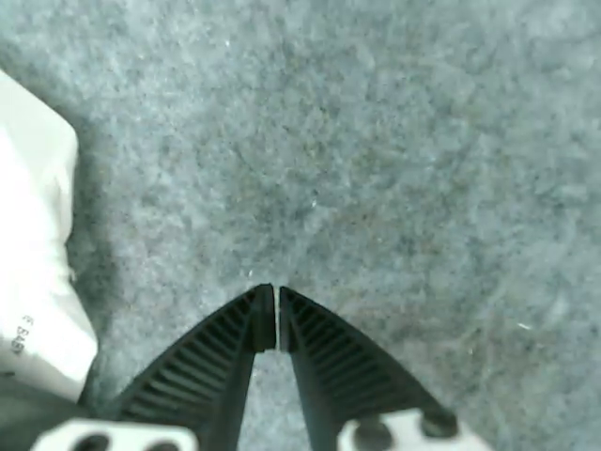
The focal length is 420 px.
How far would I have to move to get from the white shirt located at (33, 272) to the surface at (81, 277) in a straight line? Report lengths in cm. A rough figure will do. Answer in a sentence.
A string stretched from the white shirt located at (33, 272) to the surface at (81, 277) would measure 2 cm.

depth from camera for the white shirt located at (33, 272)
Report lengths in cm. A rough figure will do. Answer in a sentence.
The white shirt located at (33, 272) is at a depth of 11 cm.

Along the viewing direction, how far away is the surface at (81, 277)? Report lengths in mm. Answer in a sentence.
From where the picture was taken, the surface at (81, 277) is about 131 mm away.

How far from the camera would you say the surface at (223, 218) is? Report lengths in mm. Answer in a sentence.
The z-distance from the camera to the surface at (223, 218) is 127 mm.

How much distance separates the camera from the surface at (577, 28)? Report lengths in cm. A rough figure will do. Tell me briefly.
The depth of the surface at (577, 28) is 11 cm.

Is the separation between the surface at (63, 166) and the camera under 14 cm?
Yes

